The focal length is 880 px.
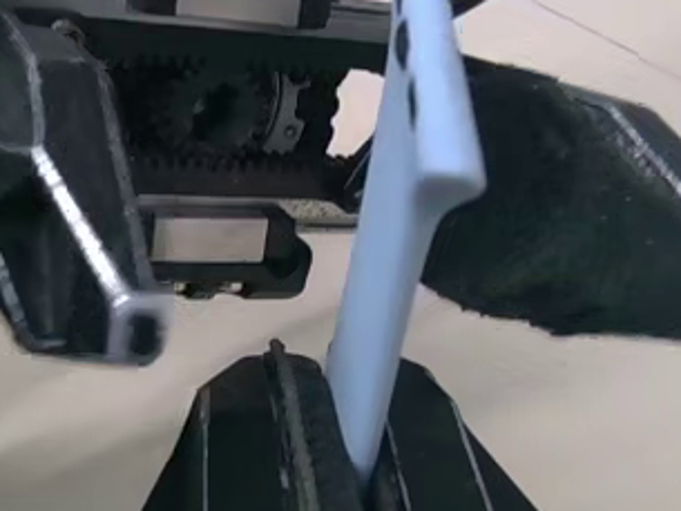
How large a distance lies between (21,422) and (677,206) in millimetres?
307

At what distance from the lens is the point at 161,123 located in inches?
5.55

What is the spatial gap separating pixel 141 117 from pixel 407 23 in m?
0.079

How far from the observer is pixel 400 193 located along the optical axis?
6.3 cm

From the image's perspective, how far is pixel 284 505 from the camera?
65mm

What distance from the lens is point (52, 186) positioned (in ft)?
0.247

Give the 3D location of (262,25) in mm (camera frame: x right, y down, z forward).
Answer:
(-13, -37, 142)

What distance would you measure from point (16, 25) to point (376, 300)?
65 mm

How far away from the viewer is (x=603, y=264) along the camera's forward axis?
86mm

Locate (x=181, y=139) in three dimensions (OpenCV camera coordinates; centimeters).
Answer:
(-2.7, -1.9, 14.4)

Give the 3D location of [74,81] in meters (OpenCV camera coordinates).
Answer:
(-0.028, -0.018, 0.088)

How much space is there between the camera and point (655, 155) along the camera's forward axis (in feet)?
0.280

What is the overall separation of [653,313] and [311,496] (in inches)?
1.46

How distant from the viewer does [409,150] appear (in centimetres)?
6.3

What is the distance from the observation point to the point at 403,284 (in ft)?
0.214

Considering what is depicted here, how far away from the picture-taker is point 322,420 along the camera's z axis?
72 millimetres

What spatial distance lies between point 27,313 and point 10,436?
28.3cm
